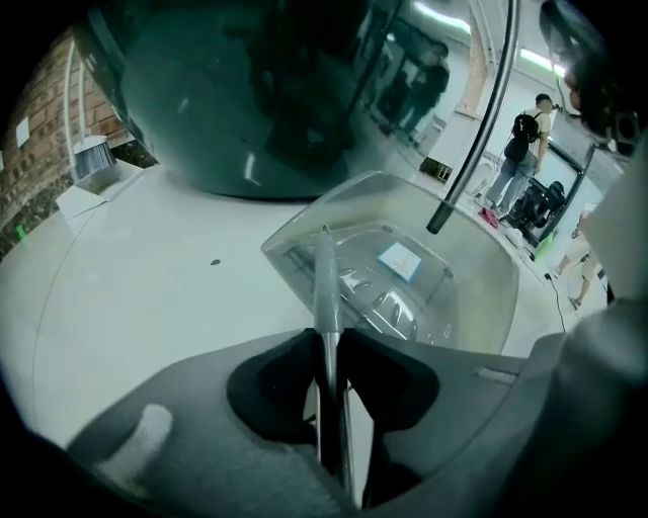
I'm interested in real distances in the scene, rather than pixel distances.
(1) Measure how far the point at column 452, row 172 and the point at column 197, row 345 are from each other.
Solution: 192.8cm
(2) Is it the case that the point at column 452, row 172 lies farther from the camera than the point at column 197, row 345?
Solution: yes
